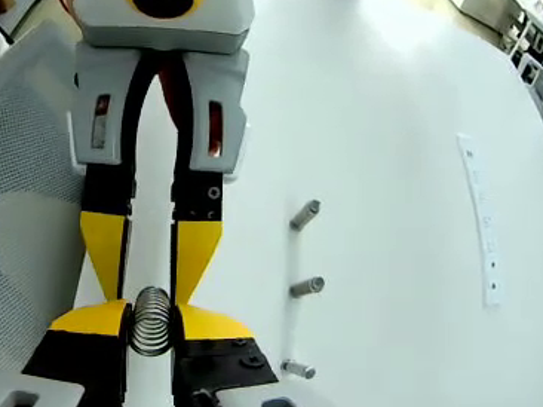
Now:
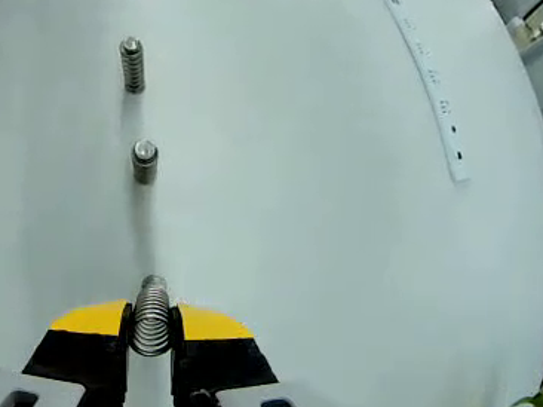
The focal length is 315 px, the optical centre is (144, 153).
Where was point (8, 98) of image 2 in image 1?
hidden
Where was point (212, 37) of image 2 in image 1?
[335, 172]
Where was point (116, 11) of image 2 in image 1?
[269, 138]
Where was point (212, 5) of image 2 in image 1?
[336, 142]
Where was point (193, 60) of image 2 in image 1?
[322, 189]
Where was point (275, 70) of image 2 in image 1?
[373, 201]
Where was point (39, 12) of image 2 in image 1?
hidden
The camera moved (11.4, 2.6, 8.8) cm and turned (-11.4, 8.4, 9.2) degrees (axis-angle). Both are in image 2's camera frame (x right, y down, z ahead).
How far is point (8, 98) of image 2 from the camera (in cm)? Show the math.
Same point in image 1: hidden, so can't triangulate
Estimated depth ≈ 25.1 cm
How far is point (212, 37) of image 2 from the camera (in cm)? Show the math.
Same point in image 1: (335, 172)
Lens distortion: too large to triangulate
Estimated depth ≈ 26.8 cm
